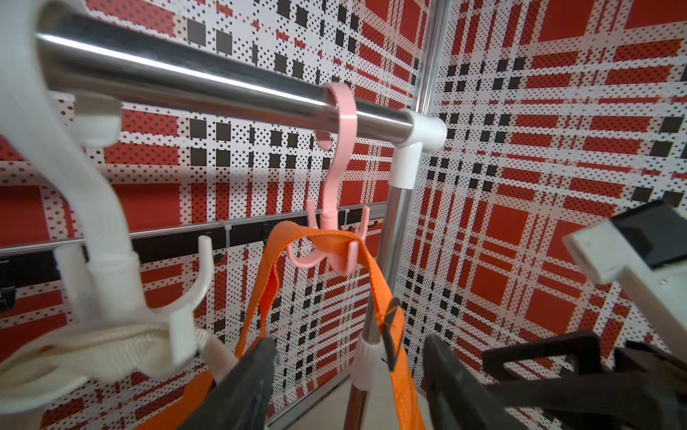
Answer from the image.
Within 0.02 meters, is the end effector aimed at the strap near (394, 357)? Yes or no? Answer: No.
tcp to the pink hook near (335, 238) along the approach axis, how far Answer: 6.7 centimeters.
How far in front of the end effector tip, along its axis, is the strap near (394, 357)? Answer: 3.1 centimeters.
